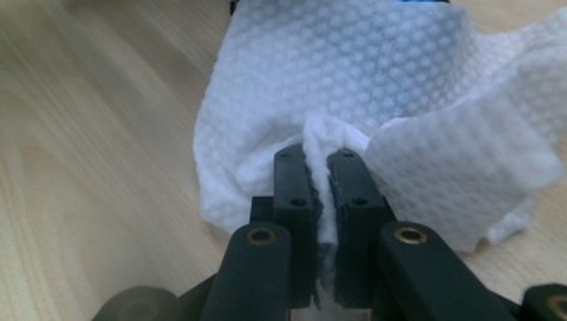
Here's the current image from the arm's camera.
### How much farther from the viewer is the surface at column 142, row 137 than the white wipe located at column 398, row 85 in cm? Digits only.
4.1

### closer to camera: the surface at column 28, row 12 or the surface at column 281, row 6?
surface at column 281, row 6

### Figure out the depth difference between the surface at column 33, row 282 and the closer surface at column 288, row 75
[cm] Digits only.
2.2

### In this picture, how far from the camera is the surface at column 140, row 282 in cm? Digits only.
11.6

